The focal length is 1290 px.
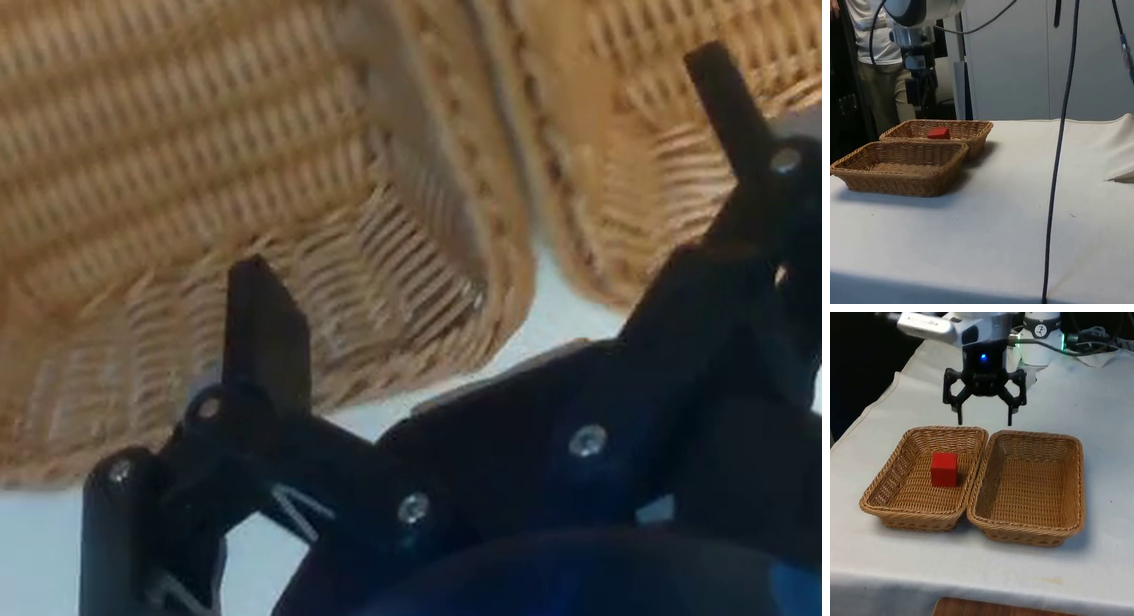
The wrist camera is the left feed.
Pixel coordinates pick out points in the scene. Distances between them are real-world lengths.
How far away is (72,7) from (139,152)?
0.049 meters

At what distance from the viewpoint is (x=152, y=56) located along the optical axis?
0.378 metres

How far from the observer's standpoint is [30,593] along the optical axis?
1.717 feet

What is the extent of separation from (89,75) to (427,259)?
114mm

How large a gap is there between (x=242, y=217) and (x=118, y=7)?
0.256 feet

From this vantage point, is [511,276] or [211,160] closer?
[511,276]

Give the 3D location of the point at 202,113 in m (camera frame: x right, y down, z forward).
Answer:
(-0.063, -0.059, 0.390)

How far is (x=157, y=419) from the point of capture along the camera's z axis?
40.1 centimetres

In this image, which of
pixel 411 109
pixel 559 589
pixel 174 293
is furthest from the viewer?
pixel 174 293

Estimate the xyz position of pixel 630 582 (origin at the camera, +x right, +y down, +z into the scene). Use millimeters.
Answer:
(19, 24, 115)

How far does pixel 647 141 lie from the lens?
40.1cm

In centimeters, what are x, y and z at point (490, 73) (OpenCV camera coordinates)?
(2.0, -6.0, 33.3)

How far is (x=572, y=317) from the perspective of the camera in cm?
45.3

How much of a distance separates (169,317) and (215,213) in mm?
39

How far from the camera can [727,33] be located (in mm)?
388

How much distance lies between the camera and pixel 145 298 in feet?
1.395

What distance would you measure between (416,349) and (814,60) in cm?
14.4

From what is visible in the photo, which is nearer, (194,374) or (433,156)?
(433,156)

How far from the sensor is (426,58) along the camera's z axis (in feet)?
1.073

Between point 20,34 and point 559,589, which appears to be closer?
point 559,589

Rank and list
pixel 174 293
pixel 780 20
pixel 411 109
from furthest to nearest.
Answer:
pixel 174 293
pixel 780 20
pixel 411 109

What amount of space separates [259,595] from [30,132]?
232 mm

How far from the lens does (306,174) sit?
0.405 m
